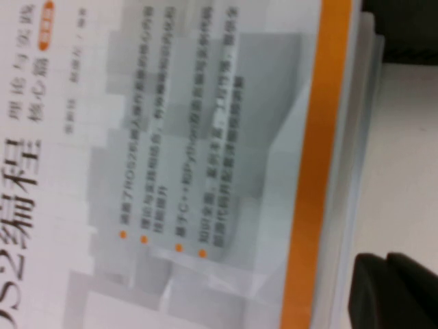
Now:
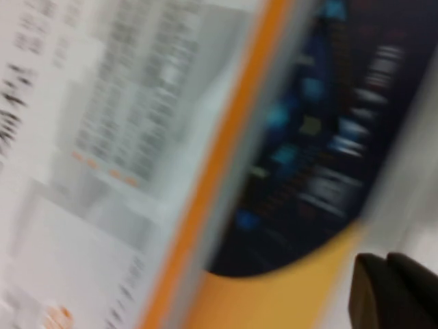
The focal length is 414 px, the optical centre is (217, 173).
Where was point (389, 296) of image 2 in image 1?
on the gripper
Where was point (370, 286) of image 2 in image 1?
on the gripper
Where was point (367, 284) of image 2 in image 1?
on the gripper
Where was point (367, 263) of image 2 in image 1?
on the gripper
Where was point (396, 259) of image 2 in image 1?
on the gripper
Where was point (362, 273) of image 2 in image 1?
on the gripper
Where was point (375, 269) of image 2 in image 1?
on the gripper
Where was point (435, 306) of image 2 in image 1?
on the gripper
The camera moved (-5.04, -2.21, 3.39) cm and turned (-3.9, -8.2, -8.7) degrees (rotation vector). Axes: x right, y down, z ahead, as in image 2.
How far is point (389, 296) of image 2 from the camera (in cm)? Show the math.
Match in image 1: it moves with the camera, so can't triangulate
Estimated depth ≈ 9.1 cm
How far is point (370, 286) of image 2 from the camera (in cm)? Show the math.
Match in image 1: it moves with the camera, so can't triangulate
Estimated depth ≈ 9.9 cm
